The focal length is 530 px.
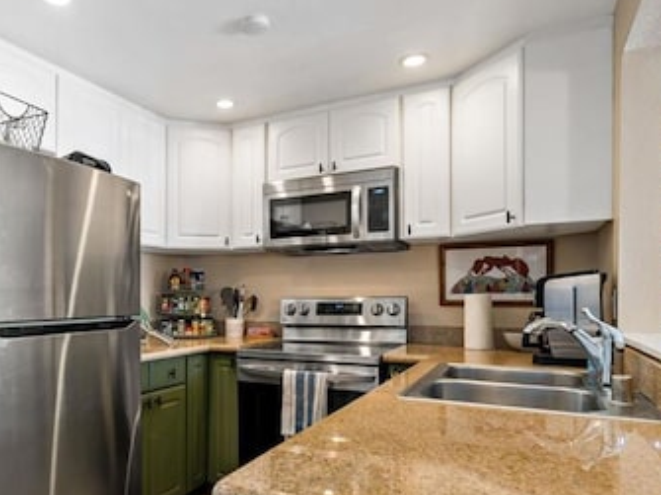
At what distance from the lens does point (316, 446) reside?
91 cm

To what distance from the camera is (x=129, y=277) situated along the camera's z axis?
6.19 ft

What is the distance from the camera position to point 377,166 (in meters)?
2.98

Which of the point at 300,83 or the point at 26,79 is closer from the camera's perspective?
the point at 26,79

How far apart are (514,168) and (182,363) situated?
1765mm

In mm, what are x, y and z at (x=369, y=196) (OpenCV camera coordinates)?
(177, -260, 2940)

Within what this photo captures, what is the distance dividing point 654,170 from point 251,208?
1.89 meters

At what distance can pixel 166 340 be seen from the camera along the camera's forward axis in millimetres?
2734

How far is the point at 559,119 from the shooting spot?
2.44 m

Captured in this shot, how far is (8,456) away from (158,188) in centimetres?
193

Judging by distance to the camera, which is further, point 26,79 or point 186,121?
point 186,121

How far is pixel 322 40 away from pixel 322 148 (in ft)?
2.60

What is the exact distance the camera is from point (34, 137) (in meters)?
1.93

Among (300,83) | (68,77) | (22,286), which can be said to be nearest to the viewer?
(22,286)

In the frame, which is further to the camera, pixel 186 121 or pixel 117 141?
pixel 186 121

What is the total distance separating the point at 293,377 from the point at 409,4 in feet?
5.43

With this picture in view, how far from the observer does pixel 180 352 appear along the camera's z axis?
253cm

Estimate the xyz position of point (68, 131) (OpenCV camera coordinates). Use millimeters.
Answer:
(-1248, -558, 2371)

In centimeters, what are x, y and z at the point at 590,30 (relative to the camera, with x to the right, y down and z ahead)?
(97, -83, 242)

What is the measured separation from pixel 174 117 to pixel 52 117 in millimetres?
942

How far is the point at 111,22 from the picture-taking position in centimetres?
204

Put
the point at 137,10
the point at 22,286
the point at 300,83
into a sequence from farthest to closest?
the point at 300,83, the point at 137,10, the point at 22,286

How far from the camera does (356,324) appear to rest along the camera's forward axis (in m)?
3.19
